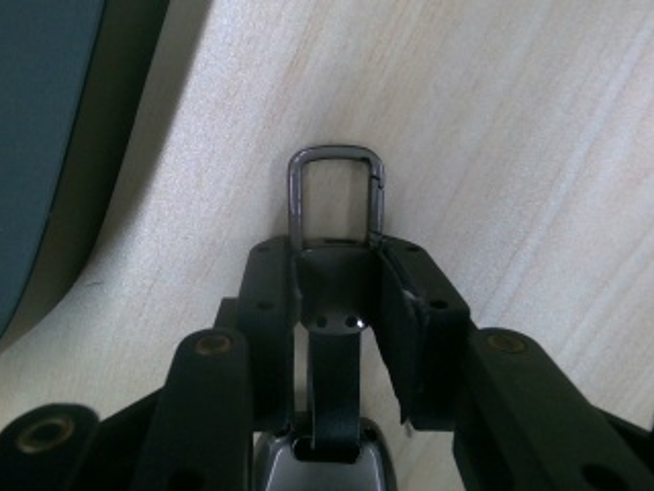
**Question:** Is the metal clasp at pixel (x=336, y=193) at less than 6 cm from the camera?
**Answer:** nope

